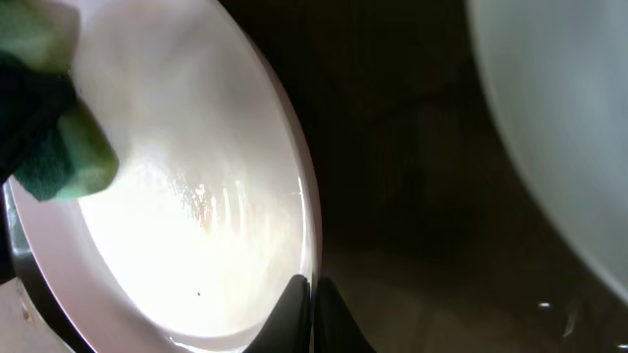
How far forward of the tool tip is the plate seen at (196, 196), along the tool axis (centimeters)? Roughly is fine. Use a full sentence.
In the pointing direction, the distance still to close between the jaws and the plate seen at (196, 196) is 4cm.
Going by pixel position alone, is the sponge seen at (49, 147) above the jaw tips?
Yes.
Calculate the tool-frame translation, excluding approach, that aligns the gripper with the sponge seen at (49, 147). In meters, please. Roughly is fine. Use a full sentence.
The in-plane displacement from the gripper axis to the sponge seen at (49, 147) amounts to 0.12m to the left and 0.02m up.
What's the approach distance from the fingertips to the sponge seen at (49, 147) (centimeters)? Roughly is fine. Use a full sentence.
Counting only the direction the gripper points, the sponge seen at (49, 147) is ahead of the jaw tips by 7cm.
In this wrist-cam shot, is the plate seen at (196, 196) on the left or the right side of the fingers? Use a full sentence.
To reach the plate seen at (196, 196), the hand has to go left.
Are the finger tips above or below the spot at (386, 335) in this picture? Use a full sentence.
In the picture, the finger tips are above the spot at (386, 335).
